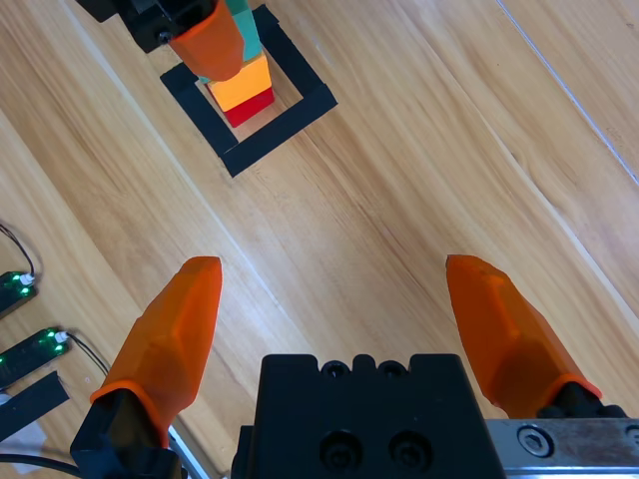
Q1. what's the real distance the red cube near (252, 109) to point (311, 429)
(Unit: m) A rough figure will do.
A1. 0.27

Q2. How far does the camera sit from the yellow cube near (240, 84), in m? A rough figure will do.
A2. 0.25

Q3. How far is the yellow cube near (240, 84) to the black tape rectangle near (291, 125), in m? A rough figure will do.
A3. 0.07

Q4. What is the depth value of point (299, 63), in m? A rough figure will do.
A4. 0.31

